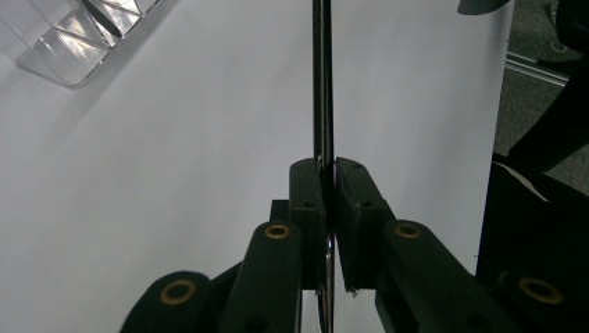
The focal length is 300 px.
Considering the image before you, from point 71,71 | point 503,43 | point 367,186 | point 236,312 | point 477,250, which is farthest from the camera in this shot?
point 503,43

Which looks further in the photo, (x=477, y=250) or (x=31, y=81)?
(x=31, y=81)

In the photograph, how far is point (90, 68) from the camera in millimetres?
226

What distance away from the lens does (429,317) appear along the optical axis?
0.163 feet

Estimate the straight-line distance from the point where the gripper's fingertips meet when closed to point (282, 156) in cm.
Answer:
9.9

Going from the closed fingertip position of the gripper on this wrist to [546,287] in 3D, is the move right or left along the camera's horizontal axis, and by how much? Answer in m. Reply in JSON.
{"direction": "right", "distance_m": 0.038}

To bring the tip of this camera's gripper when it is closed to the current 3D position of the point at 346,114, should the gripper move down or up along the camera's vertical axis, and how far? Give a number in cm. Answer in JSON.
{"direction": "up", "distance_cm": 4.6}

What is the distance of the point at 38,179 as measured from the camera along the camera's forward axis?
19.5cm

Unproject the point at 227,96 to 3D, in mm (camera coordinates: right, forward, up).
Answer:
(-51, 228, 53)

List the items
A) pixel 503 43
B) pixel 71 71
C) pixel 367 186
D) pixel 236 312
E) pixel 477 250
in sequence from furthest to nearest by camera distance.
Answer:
pixel 503 43
pixel 71 71
pixel 477 250
pixel 367 186
pixel 236 312

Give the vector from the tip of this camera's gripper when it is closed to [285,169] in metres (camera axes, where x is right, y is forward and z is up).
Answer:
(-0.016, 0.093, 0.005)

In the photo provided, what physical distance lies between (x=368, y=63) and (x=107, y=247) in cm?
22.9

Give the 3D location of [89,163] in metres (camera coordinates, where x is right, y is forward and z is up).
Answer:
(-0.138, 0.201, 0.002)

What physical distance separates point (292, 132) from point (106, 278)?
0.147 m

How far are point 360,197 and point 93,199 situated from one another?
7.24 inches

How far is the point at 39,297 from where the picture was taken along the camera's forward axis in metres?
0.168

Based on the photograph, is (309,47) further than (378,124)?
Yes

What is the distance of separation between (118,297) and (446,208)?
8.20 inches

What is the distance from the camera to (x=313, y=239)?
0.254 ft

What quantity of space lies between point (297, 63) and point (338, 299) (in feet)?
0.579

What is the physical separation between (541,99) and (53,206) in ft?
4.266

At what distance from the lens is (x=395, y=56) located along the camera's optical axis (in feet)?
0.823

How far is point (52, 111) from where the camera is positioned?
0.215m

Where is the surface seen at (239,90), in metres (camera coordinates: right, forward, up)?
(-0.042, 0.230, 0.058)

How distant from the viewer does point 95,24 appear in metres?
0.214

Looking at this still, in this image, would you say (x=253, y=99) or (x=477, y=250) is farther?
(x=253, y=99)

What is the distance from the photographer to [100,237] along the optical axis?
182 mm
